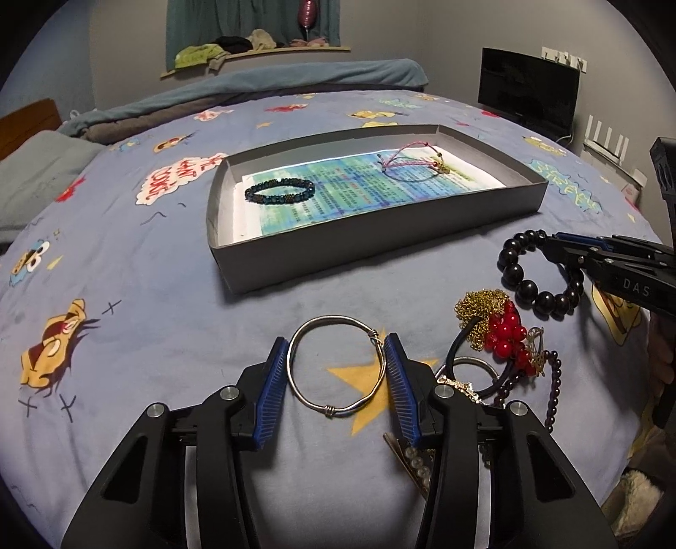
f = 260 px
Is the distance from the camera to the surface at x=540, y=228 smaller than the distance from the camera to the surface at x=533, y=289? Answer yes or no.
No.
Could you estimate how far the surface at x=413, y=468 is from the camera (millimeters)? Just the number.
86
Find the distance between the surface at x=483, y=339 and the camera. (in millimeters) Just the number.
120
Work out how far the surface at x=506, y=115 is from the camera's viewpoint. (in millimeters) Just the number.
1131
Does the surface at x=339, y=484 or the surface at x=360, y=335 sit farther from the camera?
surface at x=360, y=335
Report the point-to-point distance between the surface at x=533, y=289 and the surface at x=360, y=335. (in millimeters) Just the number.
111
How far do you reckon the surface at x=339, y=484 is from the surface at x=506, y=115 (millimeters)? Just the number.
1858
